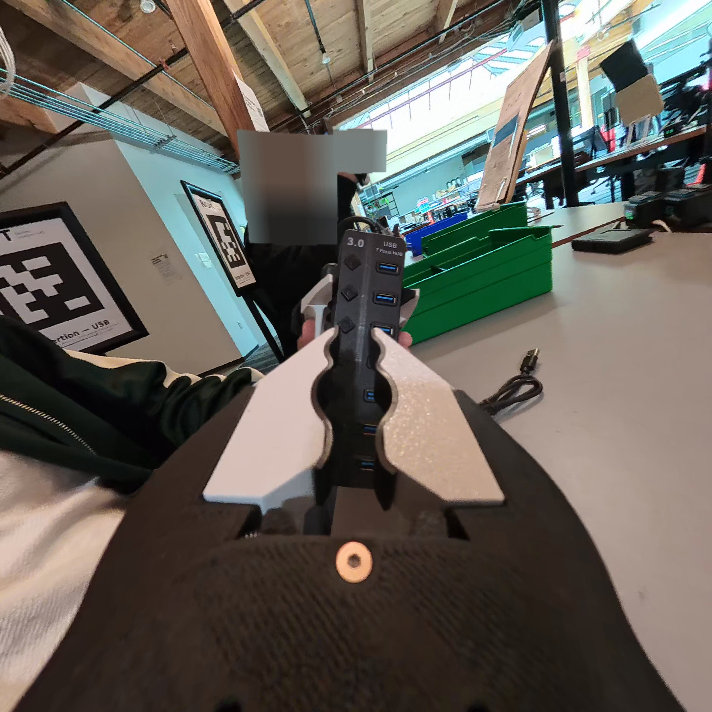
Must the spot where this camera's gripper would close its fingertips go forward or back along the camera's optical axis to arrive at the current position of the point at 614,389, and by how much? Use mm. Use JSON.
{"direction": "forward", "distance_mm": 108}

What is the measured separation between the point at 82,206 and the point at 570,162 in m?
4.896

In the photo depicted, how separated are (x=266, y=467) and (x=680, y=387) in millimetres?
324

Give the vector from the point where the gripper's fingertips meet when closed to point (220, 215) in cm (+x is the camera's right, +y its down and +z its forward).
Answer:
(-41.8, -41.9, 76.9)

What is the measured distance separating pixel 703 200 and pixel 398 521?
2.260 feet

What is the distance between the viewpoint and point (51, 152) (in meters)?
3.388

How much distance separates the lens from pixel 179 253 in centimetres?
377.7

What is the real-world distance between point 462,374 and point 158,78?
193.90 inches

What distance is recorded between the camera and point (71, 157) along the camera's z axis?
3408mm

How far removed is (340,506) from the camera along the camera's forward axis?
26.4 centimetres

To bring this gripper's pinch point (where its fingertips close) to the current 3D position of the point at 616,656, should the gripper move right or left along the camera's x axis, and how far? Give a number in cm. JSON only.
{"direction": "right", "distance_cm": 3.8}

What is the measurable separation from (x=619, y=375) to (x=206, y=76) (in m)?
2.236

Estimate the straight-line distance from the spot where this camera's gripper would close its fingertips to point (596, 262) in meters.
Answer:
0.586

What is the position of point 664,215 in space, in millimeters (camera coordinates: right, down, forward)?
(567, -259, 550)

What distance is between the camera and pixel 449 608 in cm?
4.5

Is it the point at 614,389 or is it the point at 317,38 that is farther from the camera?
the point at 317,38

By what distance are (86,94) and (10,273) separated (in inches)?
168.00

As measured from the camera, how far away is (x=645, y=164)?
198.1 cm

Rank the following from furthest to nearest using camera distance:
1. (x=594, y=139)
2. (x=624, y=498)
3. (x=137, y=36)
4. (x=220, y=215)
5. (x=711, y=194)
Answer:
(x=594, y=139) > (x=137, y=36) > (x=220, y=215) > (x=711, y=194) > (x=624, y=498)

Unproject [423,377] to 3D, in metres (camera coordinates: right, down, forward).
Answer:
(0.022, 0.007, 0.099)

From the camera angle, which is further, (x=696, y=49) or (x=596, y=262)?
(x=696, y=49)

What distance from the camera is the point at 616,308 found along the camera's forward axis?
1.226 feet

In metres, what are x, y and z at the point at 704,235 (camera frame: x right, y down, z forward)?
(0.528, -0.183, 0.453)

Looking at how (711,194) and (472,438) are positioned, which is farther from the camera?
(711,194)

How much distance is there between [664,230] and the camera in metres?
0.534

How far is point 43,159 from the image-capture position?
341.8cm

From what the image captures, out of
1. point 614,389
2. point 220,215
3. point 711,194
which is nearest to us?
point 614,389
